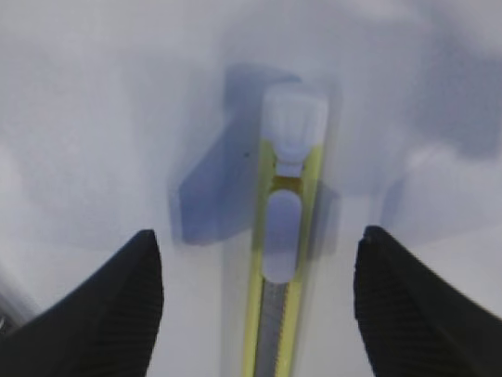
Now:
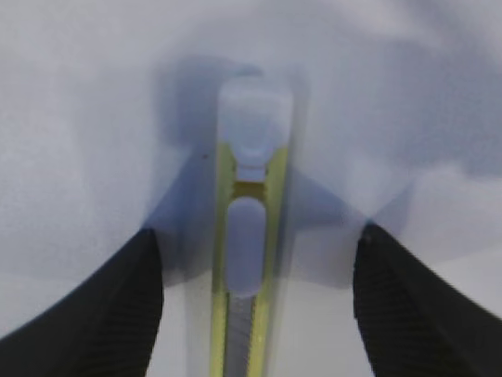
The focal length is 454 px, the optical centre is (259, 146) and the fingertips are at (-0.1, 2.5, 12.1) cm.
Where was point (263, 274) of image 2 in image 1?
[296, 263]
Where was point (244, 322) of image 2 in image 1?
[277, 309]
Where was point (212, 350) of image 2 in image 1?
[247, 336]
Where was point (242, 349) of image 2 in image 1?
[273, 336]
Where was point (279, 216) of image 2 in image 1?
[313, 207]
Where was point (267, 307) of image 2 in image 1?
[299, 292]
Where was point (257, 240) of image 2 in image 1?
[293, 229]
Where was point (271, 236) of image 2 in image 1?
[305, 226]
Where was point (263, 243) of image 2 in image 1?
[298, 232]
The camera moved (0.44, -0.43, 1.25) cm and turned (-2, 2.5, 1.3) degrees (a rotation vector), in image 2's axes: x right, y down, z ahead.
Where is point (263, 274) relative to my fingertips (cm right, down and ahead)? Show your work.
In image 1: (296, 263)
Lens distortion: small
Without the rotation = (296, 263) rotated by (2, -2.5, -1.3) degrees = (278, 245)
Parallax in y = 245 - 274 = -29 px
Pixels from centre = 245 - 146 = 99 px
Depth = (focal length * move down - pixels from centre * move ahead) / parallax = (454 * (-0.43) - 99 * 1.25) / (-29) = (-195.22 - 123.75) / (-29) = -318.97 / (-29) = 11.0 cm
Right of the camera = (x - centre x) * depth / focal length = (263 - 259) * 11.0 / 454 = 0.1 cm
Down from the camera = (y - centre y) * depth / focal length = (274 - 146) * 11.0 / 454 = 3.1 cm
From the fingertips = (right, down, depth) - fingertips = (0.1, 3.1, 11.0) - (-0.1, 2.5, 12.1) = (0.2, 0.6, -1.1) cm
Between the fingers? yes
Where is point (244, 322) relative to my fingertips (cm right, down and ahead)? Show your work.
In image 1: (277, 309)
Lens distortion: small
Without the rotation = (277, 309) rotated by (2, -2.5, -1.3) degrees = (261, 291)
Parallax in y = 291 - 322 = -31 px
Pixels from centre = 291 - 146 = 145 px
Depth = (focal length * move down - pixels from centre * move ahead) / parallax = (454 * (-0.43) - 145 * 1.25) / (-31) = (-195.22 - 181.25) / (-31) = -376.47 / (-31) = 12.1 cm
Right of the camera = (x - centre x) * depth / focal length = (244 - 259) * 12.1 / 454 = -0.4 cm
Down from the camera = (y - centre y) * depth / focal length = (322 - 146) * 12.1 / 454 = 4.7 cm
From the fingertips = (right, down, depth) - fingertips = (-0.4, 4.7, 12.1) - (-0.1, 2.5, 12.1) = (-0.3, 2.2, 0.0) cm
Between the fingers? no
